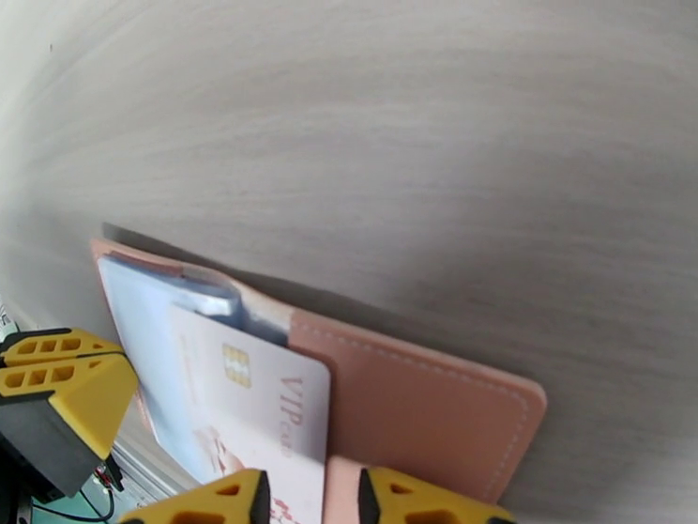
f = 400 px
> As the wrist camera sees it, which direction, right or left, takes the gripper away from contact with the sleeve seen at column 141, row 352?
right
> If this photo were printed as a transparency, would the sleeve seen at column 141, row 352 appear on the left or right when viewed face-up?
left
